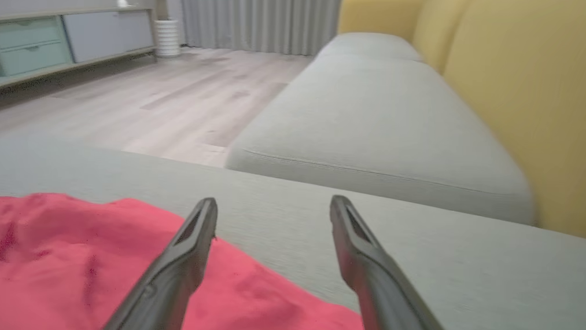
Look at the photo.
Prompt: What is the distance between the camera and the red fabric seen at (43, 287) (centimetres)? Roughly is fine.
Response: 17 centimetres

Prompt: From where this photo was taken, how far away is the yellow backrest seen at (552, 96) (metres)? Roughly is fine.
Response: 0.54 metres

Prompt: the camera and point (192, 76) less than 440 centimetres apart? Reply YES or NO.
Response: YES

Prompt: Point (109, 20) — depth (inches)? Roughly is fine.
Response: 85 inches

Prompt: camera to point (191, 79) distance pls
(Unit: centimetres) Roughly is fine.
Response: 230 centimetres

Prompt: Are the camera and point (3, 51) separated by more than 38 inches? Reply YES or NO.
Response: YES

